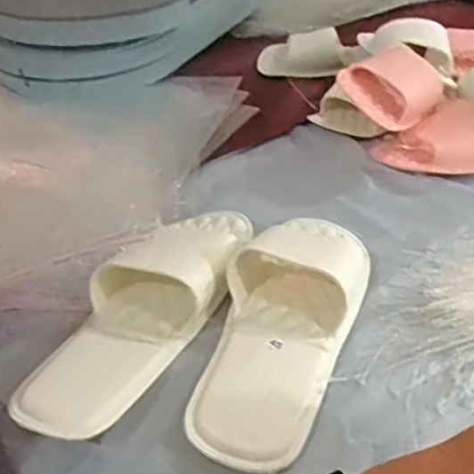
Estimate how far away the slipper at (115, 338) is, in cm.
52.6
